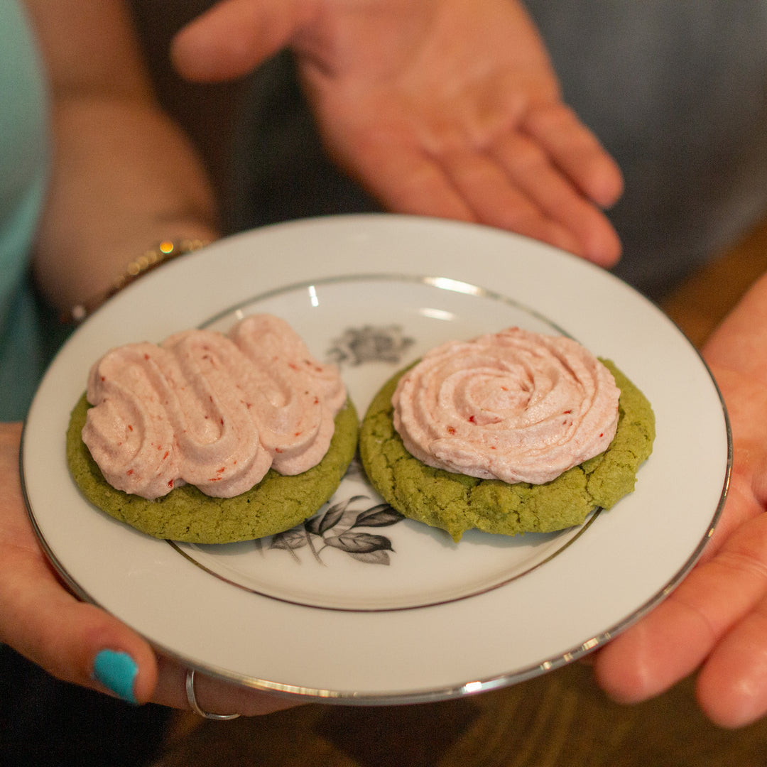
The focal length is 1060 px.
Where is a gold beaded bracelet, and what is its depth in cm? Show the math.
Location: (134, 273)
Endpoints: (64, 319), (199, 239)
Size in the image = sqrt((199 - 64)**2 + (319 - 239)**2) = 157 px
Actual size ~ 5.7 cm
Distance from the camera = focal length * actual size / size in the image = 1060 * 5.7 / 157 = 38.5 cm
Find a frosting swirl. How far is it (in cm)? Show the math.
Location: (211, 409)
Endpoints: (82, 432), (344, 390)
Size in the image = sqrt((344 - 82)**2 + (432 - 390)**2) = 265 px
Actual size ~ 7.3 cm
Distance from the camera = focal length * actual size / size in the image = 1060 * 7.3 / 265 = 29.2 cm
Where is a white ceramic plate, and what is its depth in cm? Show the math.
Location: (392, 569)
Endpoints: (27, 495), (725, 452)
Size in the image = sqrt((725 - 27)**2 + (495 - 452)**2) = 699 px
Actual size ~ 18.7 cm
Distance from the camera = focal length * actual size / size in the image = 1060 * 18.7 / 699 = 28.4 cm
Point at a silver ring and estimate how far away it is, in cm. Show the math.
Location: (197, 706)
Endpoints: (186, 672), (221, 721)
Size in the image = sqrt((221 - 186)**2 + (721 - 672)**2) = 60 px
Actual size ~ 1.5 cm
Distance from the camera = focal length * actual size / size in the image = 1060 * 1.5 / 60 = 26.5 cm
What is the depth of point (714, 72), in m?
0.48
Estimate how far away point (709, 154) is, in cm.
50.6
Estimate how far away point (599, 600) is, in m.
0.26
